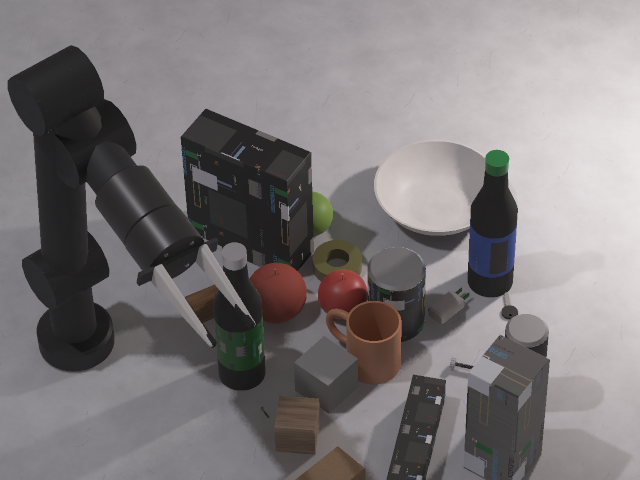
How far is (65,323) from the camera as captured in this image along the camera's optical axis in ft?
9.563

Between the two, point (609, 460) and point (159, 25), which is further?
point (159, 25)

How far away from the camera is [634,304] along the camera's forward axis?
301.8 centimetres

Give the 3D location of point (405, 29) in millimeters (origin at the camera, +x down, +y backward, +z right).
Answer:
(-307, -3377, 125)

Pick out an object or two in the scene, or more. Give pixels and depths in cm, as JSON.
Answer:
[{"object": "cube", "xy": [297, 425], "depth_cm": 283.2}]

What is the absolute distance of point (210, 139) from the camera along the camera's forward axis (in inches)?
116.73

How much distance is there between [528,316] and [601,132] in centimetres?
48.6

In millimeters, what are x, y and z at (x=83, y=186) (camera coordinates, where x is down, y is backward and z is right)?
(-63, -2736, -280)

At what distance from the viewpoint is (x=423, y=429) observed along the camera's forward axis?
111.67 inches

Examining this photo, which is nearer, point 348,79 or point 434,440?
point 434,440

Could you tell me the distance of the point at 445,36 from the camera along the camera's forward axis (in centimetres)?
336.5

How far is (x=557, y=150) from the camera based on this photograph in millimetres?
3207

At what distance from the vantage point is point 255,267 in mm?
3072

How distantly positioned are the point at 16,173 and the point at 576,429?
2.841 feet

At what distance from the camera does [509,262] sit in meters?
2.992

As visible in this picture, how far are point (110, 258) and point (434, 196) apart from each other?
44.7cm

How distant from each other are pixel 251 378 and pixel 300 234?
218mm

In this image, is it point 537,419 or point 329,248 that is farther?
point 329,248
